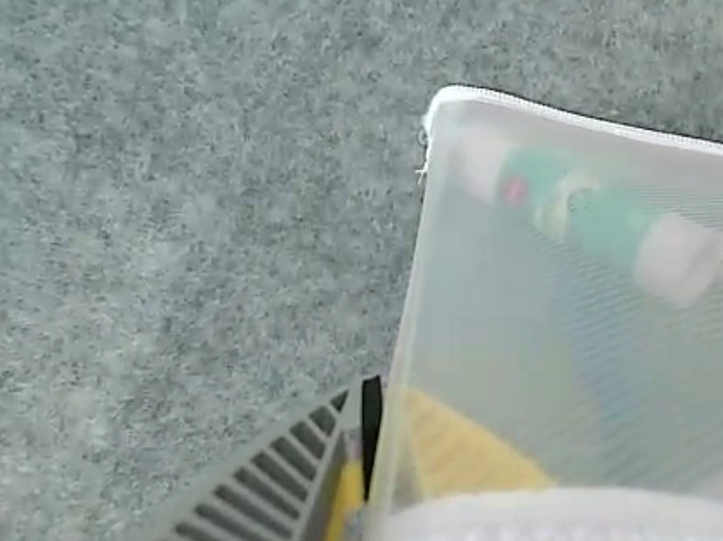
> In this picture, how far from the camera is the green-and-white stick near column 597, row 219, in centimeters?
18.9 cm.
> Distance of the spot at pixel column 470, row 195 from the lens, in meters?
That's 0.182 m.
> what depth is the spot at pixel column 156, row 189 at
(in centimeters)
23.8 cm, roughly.
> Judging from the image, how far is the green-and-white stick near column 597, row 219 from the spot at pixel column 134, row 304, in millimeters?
About 140 mm, straight-line.
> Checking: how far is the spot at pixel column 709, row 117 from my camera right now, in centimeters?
About 23.6 cm.
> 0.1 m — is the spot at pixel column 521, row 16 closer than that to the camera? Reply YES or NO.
NO
